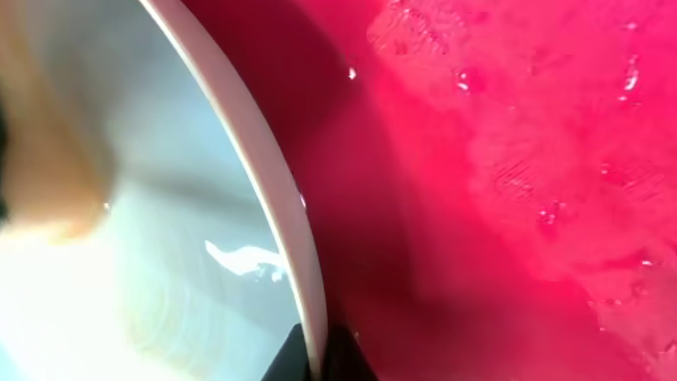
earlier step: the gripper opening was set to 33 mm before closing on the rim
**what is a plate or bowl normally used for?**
it's normally used for holding or serving food.

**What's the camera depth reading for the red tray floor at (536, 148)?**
6.9 cm.

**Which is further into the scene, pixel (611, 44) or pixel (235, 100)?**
Pixel (235, 100).

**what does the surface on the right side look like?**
it's a bright pinkish-red surface that looks wet, with small shiny droplets on it.

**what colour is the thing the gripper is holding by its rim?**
white, slightly bluish

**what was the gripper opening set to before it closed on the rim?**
33 mm

